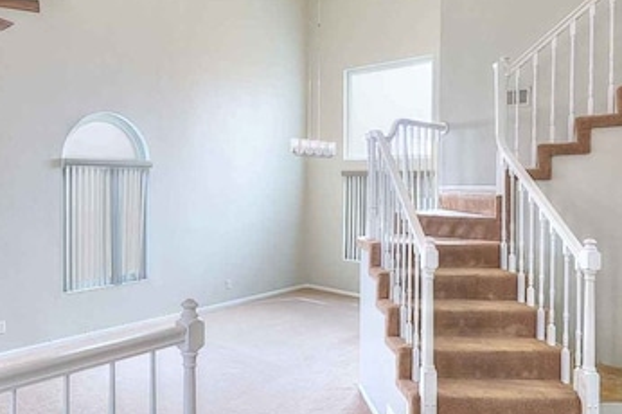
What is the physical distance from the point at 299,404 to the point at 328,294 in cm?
377

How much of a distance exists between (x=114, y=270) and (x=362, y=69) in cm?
418

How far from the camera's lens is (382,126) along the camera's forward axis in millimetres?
7718

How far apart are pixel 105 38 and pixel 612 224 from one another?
491cm

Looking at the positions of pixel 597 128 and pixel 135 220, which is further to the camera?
pixel 135 220

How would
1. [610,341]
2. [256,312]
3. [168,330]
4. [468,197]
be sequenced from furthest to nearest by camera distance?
[256,312] > [468,197] > [610,341] > [168,330]

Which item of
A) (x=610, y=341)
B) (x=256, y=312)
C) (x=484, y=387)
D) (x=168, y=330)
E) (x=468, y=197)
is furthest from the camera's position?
(x=256, y=312)

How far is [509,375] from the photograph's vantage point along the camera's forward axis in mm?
3587

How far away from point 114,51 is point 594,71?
4572 mm

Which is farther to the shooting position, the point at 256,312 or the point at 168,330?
the point at 256,312

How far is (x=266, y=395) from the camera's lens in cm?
449

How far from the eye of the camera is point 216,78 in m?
7.04

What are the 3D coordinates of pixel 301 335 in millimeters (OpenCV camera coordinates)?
(-133, 1368, 6122)

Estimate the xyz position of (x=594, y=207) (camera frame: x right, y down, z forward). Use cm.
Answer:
(194, 0, 424)

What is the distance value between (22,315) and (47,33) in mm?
2790

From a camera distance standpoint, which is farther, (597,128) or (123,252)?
(123,252)

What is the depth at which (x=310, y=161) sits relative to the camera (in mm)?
8385

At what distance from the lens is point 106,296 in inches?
234

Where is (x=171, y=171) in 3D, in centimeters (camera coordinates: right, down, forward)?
(-168, -42, 657)

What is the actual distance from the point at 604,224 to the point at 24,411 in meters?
4.30

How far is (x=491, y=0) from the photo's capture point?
566cm

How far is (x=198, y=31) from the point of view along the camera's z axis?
6.79 meters

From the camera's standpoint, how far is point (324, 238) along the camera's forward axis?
8.22 metres
